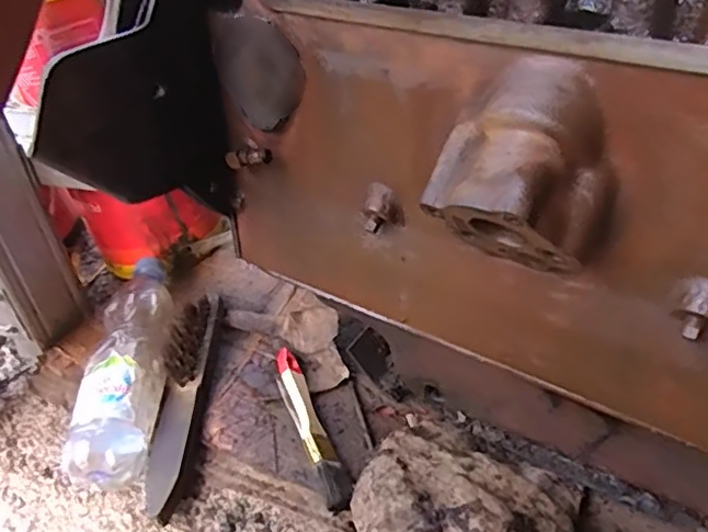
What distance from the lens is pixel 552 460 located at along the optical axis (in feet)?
1.629

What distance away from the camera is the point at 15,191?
0.568 metres

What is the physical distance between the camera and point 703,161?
0.954 ft

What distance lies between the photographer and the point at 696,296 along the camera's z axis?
0.320 m

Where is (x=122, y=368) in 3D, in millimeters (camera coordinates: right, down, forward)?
(-202, 89, 545)

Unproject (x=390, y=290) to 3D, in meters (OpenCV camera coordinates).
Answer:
(0.026, 0.017, 0.448)

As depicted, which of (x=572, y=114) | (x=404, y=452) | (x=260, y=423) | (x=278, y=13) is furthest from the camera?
(x=260, y=423)

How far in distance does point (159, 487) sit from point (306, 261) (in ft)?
0.712

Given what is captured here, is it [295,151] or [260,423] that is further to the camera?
[260,423]

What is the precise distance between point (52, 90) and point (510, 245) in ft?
0.904

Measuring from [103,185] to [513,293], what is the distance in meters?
0.278

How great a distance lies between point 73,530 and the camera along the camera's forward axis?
20.86 inches

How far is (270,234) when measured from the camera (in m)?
0.501

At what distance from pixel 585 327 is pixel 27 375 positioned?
53.8cm

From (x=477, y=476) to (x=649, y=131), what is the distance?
27.3 cm

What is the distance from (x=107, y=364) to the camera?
55.3 cm

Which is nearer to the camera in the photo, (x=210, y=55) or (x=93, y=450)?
(x=210, y=55)

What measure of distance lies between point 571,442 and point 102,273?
558mm

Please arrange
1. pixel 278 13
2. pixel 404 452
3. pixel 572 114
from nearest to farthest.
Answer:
1. pixel 572 114
2. pixel 278 13
3. pixel 404 452

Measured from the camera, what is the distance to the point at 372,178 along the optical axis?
1.349 ft

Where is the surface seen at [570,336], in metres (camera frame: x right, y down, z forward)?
(0.131, 0.042, 0.381)

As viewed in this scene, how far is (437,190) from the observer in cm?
33.3

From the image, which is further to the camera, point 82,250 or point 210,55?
point 82,250
